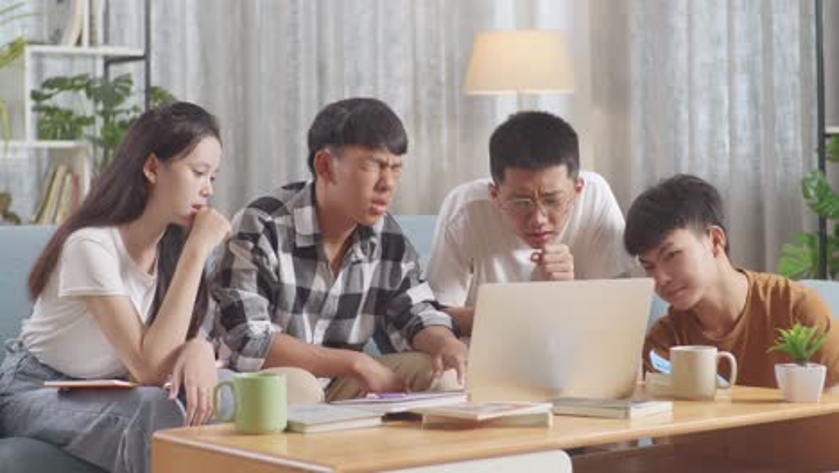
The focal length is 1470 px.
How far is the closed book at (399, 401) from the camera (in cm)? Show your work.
Edge pixels: (330, 403), (467, 398)
Physical span ≈ 20.9 cm
Span in pixels = √((467 - 330)² + (403 - 398)²) = 137 px
Depth = focal length · physical span / span in pixels = 1470 · 20.9 / 137 = 224.3 cm
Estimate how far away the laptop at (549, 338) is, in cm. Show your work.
Edge pixels: (469, 343), (645, 337)
Physical span ≈ 28.0 cm
Span in pixels = √((645 - 469)² + (343 - 337)²) = 176 px
Depth = focal length · physical span / span in pixels = 1470 · 28.0 / 176 = 233.9 cm
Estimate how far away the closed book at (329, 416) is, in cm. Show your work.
Edge pixels: (287, 420), (384, 413)
Physical span ≈ 13.8 cm
Span in pixels = √((384 - 287)² + (420 - 413)²) = 97 px
Depth = focal length · physical span / span in pixels = 1470 · 13.8 / 97 = 209.1 cm
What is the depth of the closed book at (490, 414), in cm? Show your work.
Edge pixels: (411, 412), (552, 408)
Physical span ≈ 20.4 cm
Span in pixels = √((552 - 411)² + (412 - 408)²) = 141 px
Depth = focal length · physical span / span in pixels = 1470 · 20.4 / 141 = 212.7 cm
